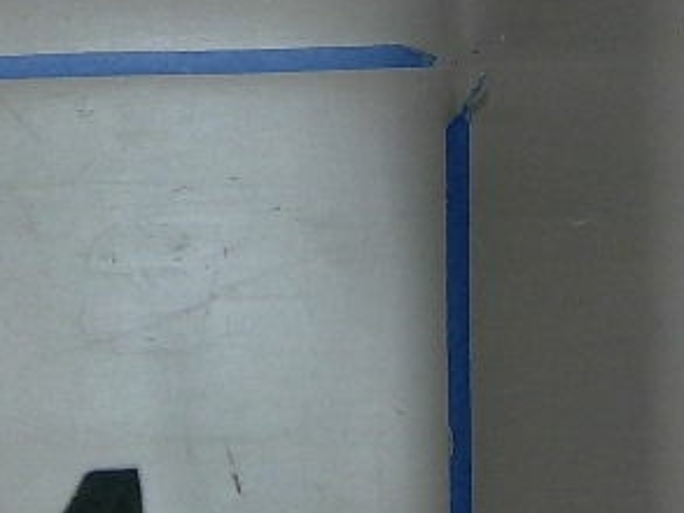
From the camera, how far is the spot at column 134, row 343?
48.5 centimetres
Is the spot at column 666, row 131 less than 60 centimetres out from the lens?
yes
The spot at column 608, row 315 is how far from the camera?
47.4 centimetres
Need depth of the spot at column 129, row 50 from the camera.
44.6 centimetres
